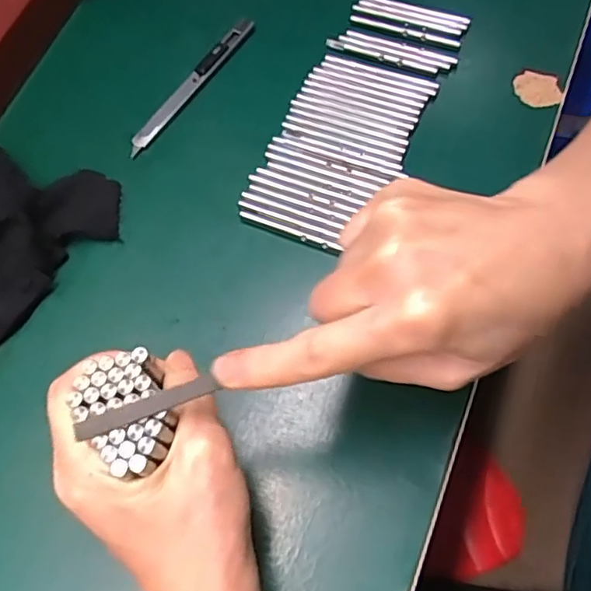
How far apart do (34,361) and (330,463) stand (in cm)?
16.7

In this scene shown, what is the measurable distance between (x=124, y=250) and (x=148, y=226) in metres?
0.02

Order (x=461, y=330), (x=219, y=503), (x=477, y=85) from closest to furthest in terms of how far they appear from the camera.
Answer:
(x=461, y=330), (x=219, y=503), (x=477, y=85)

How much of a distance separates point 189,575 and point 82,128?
0.943ft

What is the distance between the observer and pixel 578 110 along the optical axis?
28.08 inches

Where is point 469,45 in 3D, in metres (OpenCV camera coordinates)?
(0.147, -0.211, 0.494)

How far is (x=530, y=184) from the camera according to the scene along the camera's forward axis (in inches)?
9.16

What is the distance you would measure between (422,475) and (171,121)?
25.8cm

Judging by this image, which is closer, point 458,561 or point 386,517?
point 386,517

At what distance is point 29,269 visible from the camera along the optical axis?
12.62 inches

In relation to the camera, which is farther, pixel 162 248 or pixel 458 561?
pixel 458 561

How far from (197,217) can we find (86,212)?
6.5 cm

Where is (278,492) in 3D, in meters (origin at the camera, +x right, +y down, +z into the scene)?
(-0.008, 0.090, 0.281)

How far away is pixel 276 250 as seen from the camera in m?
0.34

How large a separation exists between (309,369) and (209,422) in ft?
0.18

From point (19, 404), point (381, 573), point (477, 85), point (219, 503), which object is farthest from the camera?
point (477, 85)

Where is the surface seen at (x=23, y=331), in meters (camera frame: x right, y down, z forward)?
(-0.149, 0.019, 0.328)

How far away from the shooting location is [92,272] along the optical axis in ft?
1.11

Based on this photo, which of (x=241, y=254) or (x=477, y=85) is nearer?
(x=241, y=254)

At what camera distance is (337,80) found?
0.39 m

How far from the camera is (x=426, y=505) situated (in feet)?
0.90

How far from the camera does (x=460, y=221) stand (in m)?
0.21

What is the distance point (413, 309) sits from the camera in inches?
7.29
